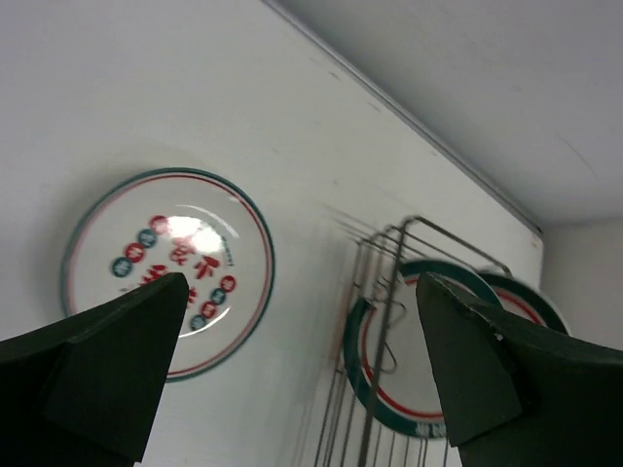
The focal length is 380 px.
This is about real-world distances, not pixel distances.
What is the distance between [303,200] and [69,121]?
24.9cm

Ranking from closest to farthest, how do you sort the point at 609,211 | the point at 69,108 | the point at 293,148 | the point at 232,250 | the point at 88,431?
the point at 88,431
the point at 69,108
the point at 232,250
the point at 293,148
the point at 609,211

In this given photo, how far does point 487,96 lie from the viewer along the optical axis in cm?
56.1

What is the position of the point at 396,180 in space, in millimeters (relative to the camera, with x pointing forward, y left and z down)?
(568, -131, -82)

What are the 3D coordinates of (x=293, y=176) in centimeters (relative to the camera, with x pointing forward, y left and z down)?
(45.6, 1.9, -7.1)

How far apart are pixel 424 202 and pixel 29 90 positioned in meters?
0.51

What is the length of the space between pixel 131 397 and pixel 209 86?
14.48 inches

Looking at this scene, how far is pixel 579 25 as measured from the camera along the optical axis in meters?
0.43

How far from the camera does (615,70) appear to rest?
1.564 feet

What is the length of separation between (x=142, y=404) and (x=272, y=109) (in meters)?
0.39

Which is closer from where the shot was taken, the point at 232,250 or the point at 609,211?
the point at 232,250

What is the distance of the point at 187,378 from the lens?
353mm

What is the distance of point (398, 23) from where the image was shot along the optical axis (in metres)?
0.48

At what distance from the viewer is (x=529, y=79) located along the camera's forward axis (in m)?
0.52

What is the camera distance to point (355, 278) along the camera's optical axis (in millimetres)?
498

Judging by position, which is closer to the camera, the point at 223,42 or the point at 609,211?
the point at 223,42

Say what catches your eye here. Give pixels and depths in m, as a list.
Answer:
- green-ringed plate (407,365): 0.422 m

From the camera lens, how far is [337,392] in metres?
0.47
